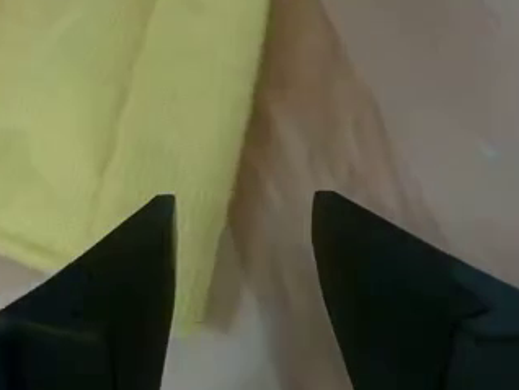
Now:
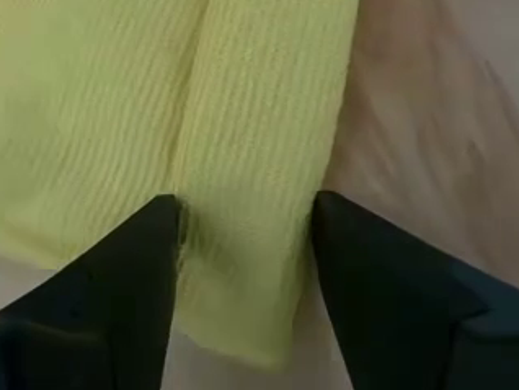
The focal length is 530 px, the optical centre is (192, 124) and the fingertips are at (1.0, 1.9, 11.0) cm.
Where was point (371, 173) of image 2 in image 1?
[271, 183]
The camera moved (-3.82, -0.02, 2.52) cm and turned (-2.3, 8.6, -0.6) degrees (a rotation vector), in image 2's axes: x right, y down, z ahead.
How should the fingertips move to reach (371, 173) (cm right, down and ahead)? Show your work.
Match in image 1: (271, 183)
Lens distortion: small
Without the rotation = (271, 183) rotated by (2.3, -8.6, 0.6) degrees = (190, 161)
Disparity in x = 190 − 371 = -181 px
Pixels from centre = 190 − 192 = -2 px
Depth = (focal length × move right − pixels from centre × move ahead) ÷ disparity = (530 × (-3.82) − (-2) × 2.52) ÷ (-181) = (-2024.6 − (-5.04)) ÷ (-181) = -2019.56 ÷ (-181) = 11.2 cm
Right of the camera = (x − centre x) × depth ÷ focal length = (371 − 192) × 11.2 ÷ 530 = 3.8 cm
Down from the camera = (y − centre y) × depth ÷ focal length = (173 − 124) × 11.2 ÷ 530 = 1.0 cm
Offset = (right, down, depth) − fingertips = (3.8, 1.0, 11.2) − (1.0, 1.9, 11.0) = (2.8, -0.9, 0.2) cm
Between the fingers? maybe
